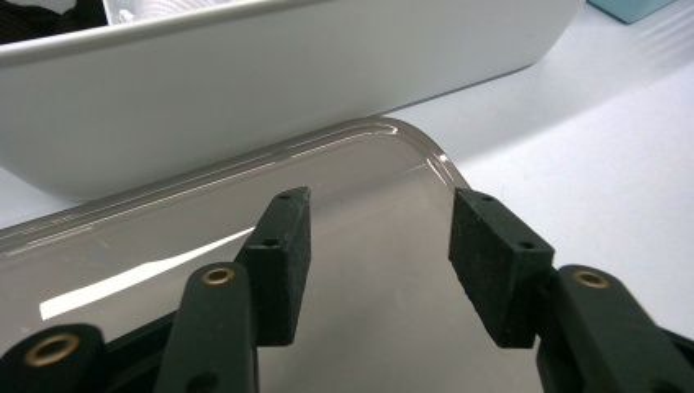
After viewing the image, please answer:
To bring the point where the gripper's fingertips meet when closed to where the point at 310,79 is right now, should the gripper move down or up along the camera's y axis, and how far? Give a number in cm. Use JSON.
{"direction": "up", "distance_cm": 5.5}

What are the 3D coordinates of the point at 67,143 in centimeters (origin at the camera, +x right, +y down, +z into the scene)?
(-9.3, -1.8, 11.8)

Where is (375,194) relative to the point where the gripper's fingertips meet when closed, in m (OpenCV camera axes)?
(0.003, -0.009, 0.052)

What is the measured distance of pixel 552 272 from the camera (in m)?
0.070

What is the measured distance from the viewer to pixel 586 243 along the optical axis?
163 mm

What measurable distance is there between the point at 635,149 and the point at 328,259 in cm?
18.2

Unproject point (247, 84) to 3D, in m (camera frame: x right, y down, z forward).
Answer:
(-0.037, -0.041, 0.130)

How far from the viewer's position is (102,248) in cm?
14.3

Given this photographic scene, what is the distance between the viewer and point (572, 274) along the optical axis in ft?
0.223

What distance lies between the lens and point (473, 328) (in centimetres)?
13.8

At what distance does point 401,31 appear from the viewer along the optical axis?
0.472 ft

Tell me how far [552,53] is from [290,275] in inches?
9.61

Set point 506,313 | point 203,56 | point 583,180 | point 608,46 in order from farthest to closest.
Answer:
1. point 608,46
2. point 583,180
3. point 203,56
4. point 506,313

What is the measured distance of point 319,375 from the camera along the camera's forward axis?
0.414ft

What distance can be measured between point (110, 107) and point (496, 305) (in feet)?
0.412

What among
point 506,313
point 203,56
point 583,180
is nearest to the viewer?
point 506,313

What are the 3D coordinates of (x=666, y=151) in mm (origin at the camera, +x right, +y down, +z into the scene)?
(177, -25, 196)

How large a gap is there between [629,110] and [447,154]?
124 mm

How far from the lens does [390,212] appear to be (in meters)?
0.161

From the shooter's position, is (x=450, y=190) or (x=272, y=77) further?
(x=450, y=190)

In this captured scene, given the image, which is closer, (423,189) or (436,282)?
(436,282)

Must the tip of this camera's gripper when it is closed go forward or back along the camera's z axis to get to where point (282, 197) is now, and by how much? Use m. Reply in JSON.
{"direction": "back", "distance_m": 0.021}

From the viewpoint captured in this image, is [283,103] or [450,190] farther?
[450,190]

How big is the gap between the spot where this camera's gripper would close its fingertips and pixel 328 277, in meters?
0.043

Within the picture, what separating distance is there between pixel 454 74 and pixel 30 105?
0.176 meters

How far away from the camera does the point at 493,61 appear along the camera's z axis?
195 millimetres

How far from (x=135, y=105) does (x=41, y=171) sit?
0.146 feet
